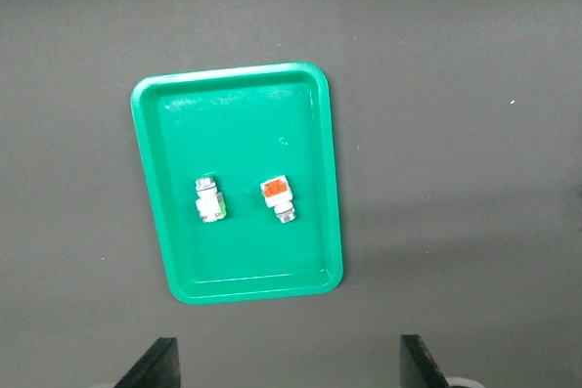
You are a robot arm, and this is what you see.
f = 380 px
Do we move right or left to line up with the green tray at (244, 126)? Left.
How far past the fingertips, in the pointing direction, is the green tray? About 386 mm.
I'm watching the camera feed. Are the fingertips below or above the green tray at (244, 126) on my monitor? Below.
